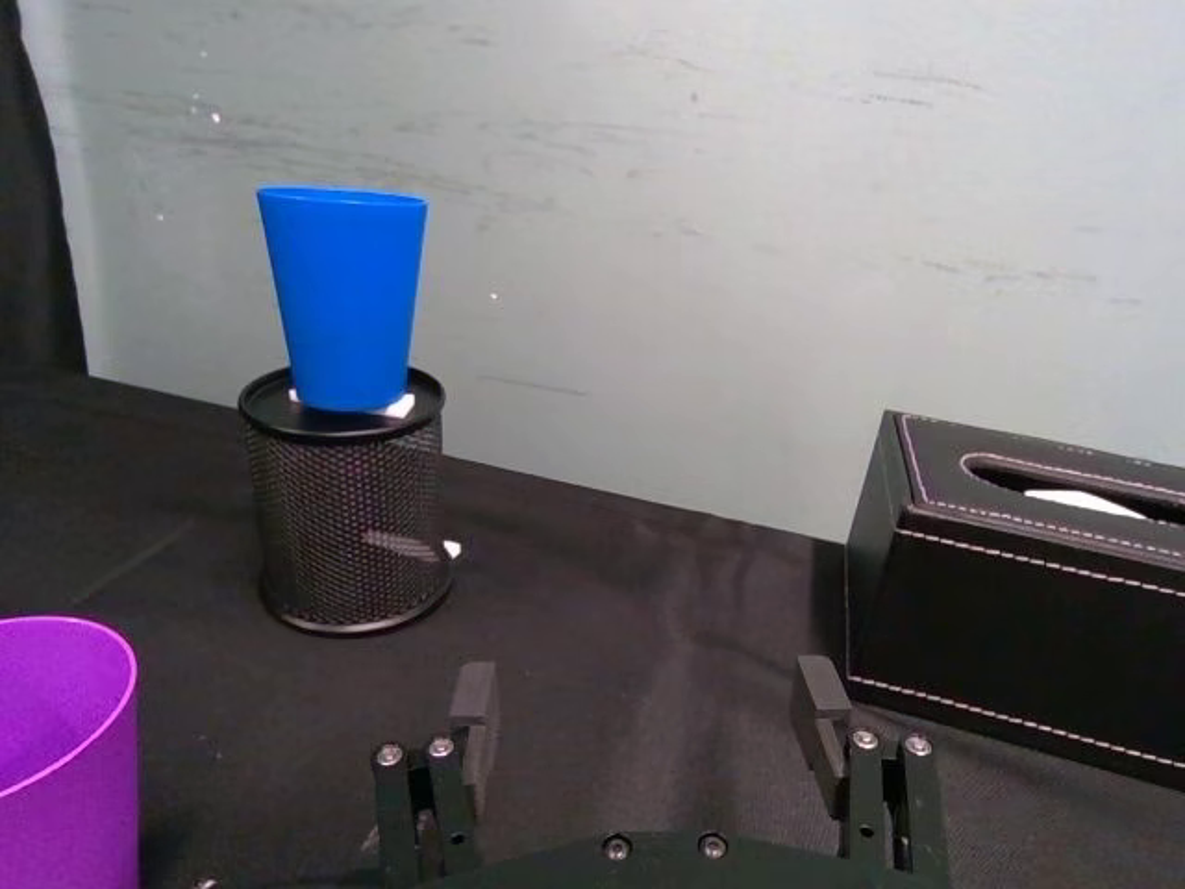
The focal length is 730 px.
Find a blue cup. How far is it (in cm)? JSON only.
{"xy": [343, 249], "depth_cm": 25.0}
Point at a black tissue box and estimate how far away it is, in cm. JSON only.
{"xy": [1019, 619], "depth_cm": 27.4}
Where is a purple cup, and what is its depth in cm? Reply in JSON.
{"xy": [67, 667], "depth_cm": 19.4}
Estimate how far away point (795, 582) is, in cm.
38.8
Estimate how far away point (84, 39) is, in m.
0.766
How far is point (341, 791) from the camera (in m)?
0.243
